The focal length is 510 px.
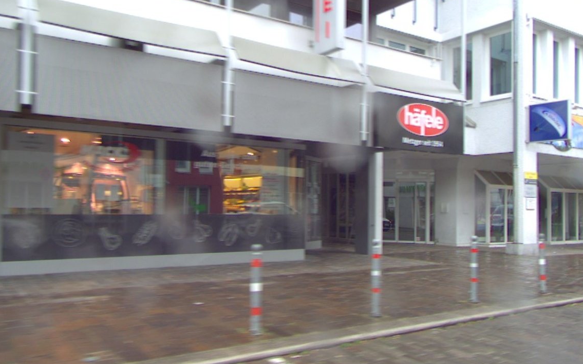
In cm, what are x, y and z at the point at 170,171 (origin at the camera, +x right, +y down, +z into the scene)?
(-247, -20, 1006)

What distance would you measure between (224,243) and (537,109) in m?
9.80

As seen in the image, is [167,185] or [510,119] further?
[510,119]

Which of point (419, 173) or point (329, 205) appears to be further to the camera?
point (329, 205)

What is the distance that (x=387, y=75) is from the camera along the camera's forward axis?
1030cm

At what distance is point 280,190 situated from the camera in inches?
463

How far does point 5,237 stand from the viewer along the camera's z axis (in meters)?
7.93

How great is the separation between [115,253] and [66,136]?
455 centimetres

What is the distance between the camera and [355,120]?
9.69m

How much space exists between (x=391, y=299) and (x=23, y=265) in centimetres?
1336

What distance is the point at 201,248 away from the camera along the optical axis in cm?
1026

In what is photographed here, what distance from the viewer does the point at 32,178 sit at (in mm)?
8249

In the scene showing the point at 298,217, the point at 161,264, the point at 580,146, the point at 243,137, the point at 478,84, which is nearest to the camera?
the point at 161,264

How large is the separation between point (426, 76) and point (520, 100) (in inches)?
210

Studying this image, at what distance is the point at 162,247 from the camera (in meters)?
9.76

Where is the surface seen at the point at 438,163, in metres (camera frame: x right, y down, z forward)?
(4.98, -0.60, 18.27)

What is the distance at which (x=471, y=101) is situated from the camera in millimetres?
16523

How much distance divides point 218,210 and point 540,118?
962 centimetres

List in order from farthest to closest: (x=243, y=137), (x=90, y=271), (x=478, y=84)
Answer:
(x=478, y=84) > (x=243, y=137) > (x=90, y=271)

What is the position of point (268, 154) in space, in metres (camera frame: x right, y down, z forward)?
(-0.56, -0.63, 11.88)

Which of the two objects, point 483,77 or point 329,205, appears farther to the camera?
point 329,205

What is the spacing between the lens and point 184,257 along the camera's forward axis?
10006 millimetres

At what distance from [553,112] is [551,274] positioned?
6238 millimetres
